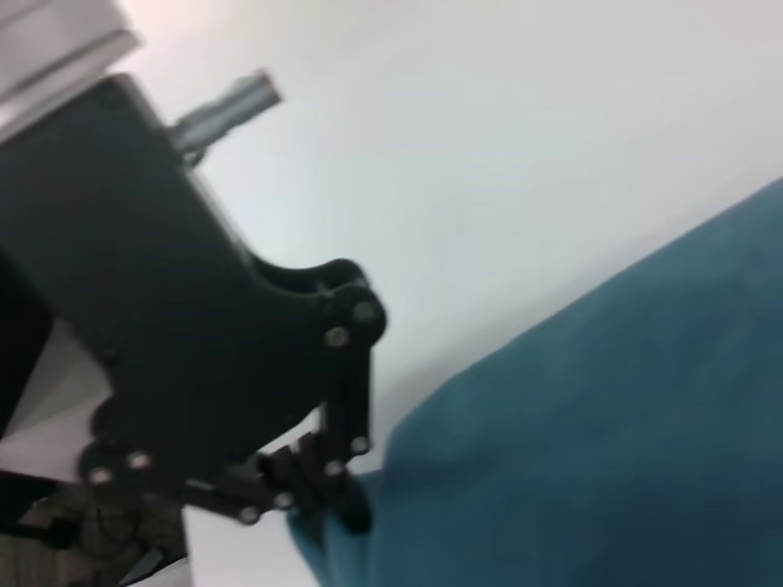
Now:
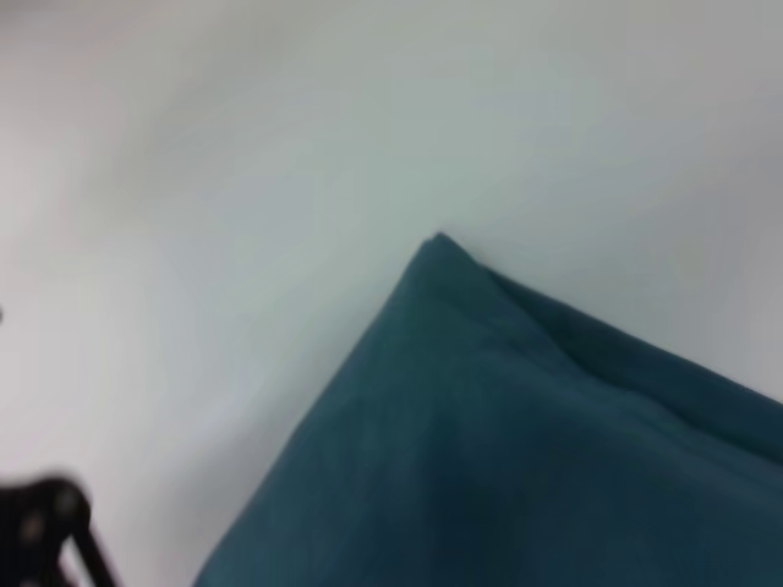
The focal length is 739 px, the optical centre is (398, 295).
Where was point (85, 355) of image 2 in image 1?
[214, 182]
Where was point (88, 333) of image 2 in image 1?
[221, 157]
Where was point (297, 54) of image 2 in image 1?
out of view
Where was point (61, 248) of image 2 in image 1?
[202, 48]
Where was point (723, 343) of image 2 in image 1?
out of view
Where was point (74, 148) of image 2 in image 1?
out of view
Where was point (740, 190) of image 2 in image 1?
out of view
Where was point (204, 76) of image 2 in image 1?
out of view
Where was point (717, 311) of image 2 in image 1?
out of view
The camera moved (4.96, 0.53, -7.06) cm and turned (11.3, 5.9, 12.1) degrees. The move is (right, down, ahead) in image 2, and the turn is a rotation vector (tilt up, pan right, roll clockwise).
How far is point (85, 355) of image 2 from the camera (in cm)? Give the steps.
In image 1: (214, 182)
Lens distortion: small
Without the rotation = (214, 182) rotated by (-11.3, -5.9, -12.1) degrees = (127, 377)
Disparity in x = 127 - 85 = 42 px
Pixels from centre = 127 - 398 = -271 px
Depth = (focal length × move right - pixels from centre × move ahead) / disparity = (739 × 4.96 - (-271) × (-7.06)) / 42 = (3665.44 - 1913.26) / 42 = 1752.18 / 42 = 41.7 cm
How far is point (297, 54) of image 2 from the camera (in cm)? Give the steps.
In image 1: out of view, so can't triangulate
Depth by eye ≈ 47.5 cm
